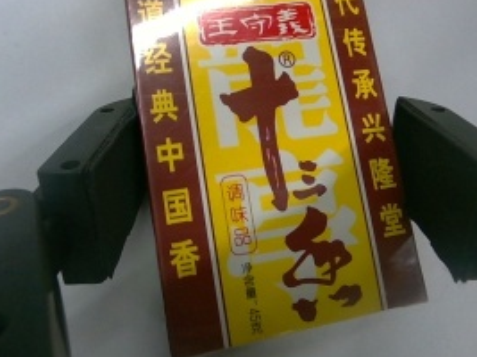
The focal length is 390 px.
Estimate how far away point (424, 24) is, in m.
0.129
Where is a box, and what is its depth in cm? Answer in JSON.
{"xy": [288, 257], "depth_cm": 7.7}
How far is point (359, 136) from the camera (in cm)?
8.3
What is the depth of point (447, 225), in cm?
7.4
